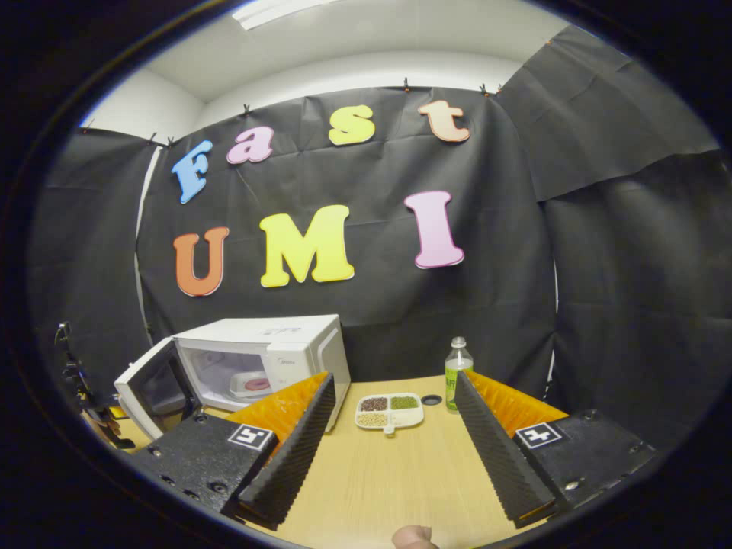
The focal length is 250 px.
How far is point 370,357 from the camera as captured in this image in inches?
30.30

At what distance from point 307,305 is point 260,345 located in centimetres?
38.7

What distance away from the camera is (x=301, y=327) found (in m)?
0.546

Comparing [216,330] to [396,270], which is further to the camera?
[396,270]

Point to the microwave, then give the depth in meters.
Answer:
[277,354], 0.404 meters

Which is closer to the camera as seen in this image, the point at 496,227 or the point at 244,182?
the point at 496,227

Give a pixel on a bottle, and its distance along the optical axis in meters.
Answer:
(457,364), 0.436 meters

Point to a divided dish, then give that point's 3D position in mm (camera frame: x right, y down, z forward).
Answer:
(389, 409), at (49, 364, 497)

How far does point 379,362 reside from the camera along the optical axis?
76.5 centimetres

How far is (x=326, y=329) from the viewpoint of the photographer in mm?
549

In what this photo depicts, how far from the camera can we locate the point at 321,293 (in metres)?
0.807

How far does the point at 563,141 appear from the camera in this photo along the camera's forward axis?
19.10 inches

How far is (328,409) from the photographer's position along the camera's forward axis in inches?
4.82

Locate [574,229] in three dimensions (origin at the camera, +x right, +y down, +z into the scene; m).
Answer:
(0.646, -0.168, 0.545)

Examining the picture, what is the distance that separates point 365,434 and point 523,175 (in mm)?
1054

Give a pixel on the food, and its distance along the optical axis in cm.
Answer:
(250, 383), 57.0 cm

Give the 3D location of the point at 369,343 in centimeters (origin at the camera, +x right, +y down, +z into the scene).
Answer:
(0.9, 25.6, 77.3)

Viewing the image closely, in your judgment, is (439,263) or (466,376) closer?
(466,376)

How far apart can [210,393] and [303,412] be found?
66.7cm

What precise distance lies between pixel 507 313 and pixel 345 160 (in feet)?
2.812

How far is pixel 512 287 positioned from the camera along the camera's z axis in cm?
71.4
